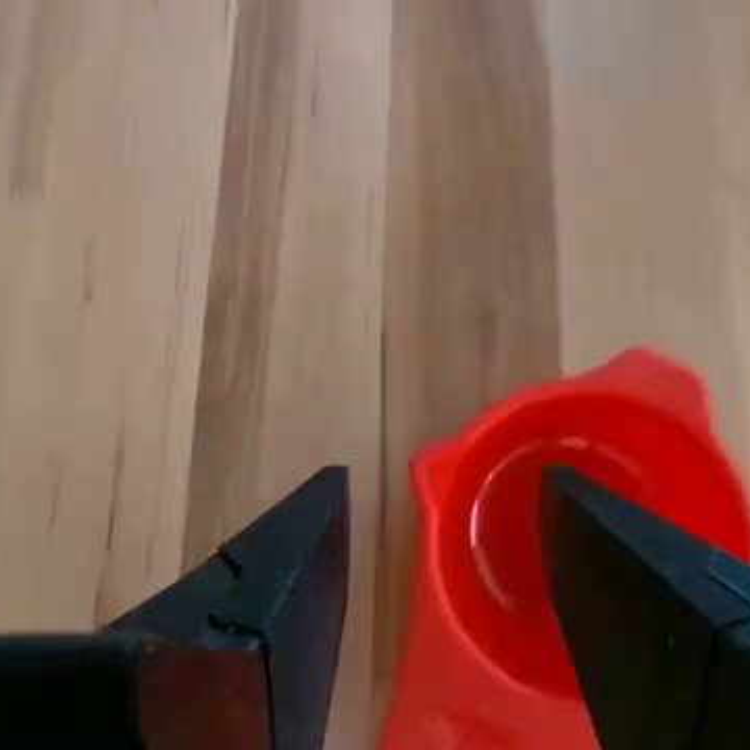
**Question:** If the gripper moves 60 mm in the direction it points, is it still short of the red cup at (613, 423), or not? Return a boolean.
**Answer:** false

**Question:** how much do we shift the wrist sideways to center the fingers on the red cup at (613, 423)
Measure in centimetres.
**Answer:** 3.4 cm to the right

